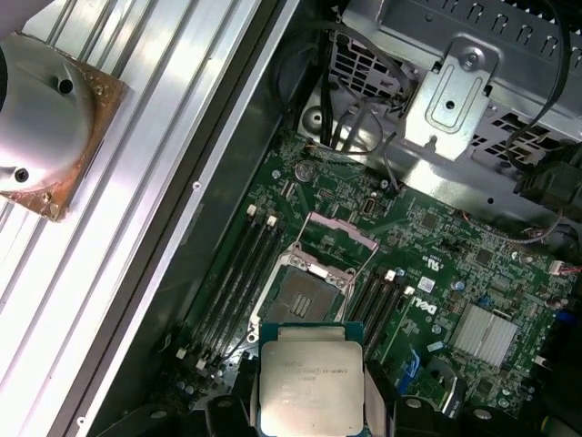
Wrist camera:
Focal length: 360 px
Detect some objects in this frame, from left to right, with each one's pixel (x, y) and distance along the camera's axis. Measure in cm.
1. metal CPU socket: [302, 296]; 33.0 cm
2. green motherboard: [317, 237]; 33.4 cm
3. silver heatsink: [487, 337]; 31.3 cm

